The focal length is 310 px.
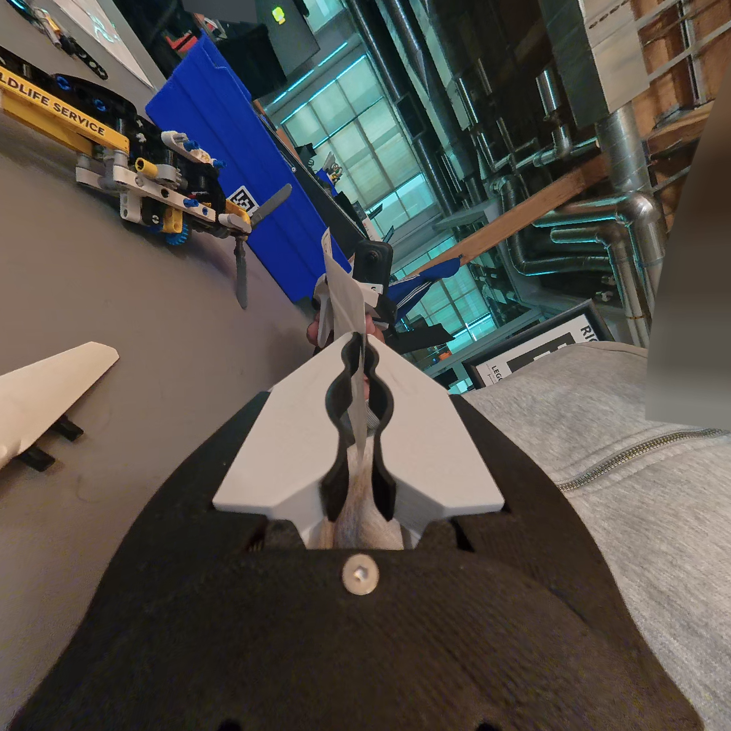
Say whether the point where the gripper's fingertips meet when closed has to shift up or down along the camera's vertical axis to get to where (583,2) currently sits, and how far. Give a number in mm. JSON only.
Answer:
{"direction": "up", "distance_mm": 2069}

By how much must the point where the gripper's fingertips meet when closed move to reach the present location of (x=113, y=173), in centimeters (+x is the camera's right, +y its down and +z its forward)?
(-14.8, -9.8, 2.8)

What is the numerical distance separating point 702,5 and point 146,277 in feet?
11.90

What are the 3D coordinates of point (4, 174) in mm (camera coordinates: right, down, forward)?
(-171, -90, 145)

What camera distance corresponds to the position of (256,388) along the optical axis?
0.24 m

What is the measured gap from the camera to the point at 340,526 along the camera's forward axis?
0.21 metres

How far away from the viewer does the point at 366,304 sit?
0.27 meters

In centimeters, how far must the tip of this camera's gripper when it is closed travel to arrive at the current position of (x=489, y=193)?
512.9

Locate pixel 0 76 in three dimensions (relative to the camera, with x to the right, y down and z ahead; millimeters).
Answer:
(-155, -123, 130)

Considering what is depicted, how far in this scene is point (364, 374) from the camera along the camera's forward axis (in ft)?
0.43

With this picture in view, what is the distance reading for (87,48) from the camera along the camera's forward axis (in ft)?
0.97

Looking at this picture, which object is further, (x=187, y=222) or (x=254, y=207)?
(x=254, y=207)

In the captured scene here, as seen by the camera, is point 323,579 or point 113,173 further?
point 113,173

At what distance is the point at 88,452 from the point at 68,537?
3.0 centimetres

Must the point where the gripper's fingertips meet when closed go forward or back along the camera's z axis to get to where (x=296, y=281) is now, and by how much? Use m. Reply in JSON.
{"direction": "forward", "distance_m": 0.288}

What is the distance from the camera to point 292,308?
17.31 inches

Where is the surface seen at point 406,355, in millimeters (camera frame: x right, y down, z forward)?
(639, -153, 4831)

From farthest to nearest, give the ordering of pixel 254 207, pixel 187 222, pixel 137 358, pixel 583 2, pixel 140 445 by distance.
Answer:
pixel 583 2 > pixel 254 207 > pixel 187 222 > pixel 137 358 > pixel 140 445

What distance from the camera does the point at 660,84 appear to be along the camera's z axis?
2.32m

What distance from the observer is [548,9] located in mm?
1943

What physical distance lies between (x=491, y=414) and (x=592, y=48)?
2777 millimetres

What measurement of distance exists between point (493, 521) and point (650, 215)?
2.82 meters

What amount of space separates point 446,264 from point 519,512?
2.81 meters

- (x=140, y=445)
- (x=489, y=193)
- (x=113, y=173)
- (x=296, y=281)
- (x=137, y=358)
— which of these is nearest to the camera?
(x=140, y=445)

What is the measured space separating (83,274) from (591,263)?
3.73 meters

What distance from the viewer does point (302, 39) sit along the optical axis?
179.91 inches

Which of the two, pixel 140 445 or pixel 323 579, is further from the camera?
pixel 140 445
